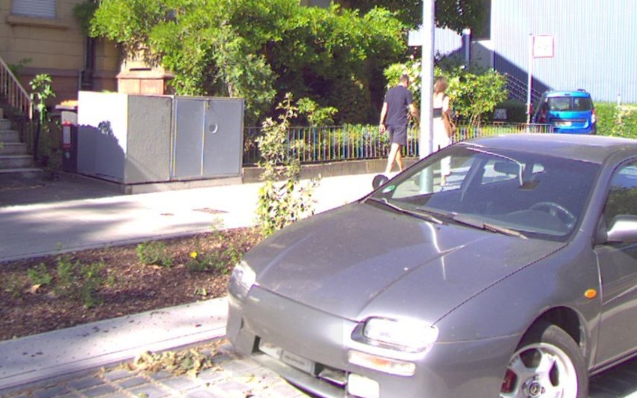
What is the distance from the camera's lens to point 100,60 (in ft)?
45.6

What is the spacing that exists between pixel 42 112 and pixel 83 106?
265 centimetres

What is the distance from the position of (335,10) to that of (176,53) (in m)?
5.03

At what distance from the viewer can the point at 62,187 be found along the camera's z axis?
999 centimetres

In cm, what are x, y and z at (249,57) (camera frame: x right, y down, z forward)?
(-109, -213, 1150)

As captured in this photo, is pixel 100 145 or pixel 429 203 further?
pixel 100 145

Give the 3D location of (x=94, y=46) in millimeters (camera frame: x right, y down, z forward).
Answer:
(-4374, -2858, 13947)

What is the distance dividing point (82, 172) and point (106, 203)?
218 centimetres

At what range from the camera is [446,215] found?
18.0 feet

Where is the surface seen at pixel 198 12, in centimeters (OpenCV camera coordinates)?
(-200, -298, 1201)

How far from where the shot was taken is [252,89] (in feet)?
38.3

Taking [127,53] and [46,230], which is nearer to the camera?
[46,230]

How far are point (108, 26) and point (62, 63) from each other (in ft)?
4.72

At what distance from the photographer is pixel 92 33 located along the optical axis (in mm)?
13268

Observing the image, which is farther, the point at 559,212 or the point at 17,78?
the point at 17,78

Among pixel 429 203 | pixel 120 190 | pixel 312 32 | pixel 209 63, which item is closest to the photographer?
pixel 429 203

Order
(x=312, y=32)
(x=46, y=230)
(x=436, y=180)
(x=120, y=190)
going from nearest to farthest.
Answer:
(x=436, y=180) → (x=46, y=230) → (x=120, y=190) → (x=312, y=32)

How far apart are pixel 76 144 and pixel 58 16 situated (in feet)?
13.4

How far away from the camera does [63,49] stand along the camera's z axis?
13552mm

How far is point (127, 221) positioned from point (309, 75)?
28.0 ft

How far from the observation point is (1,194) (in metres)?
9.07

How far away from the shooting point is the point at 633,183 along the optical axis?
5.74 m

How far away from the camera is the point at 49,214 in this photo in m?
7.82
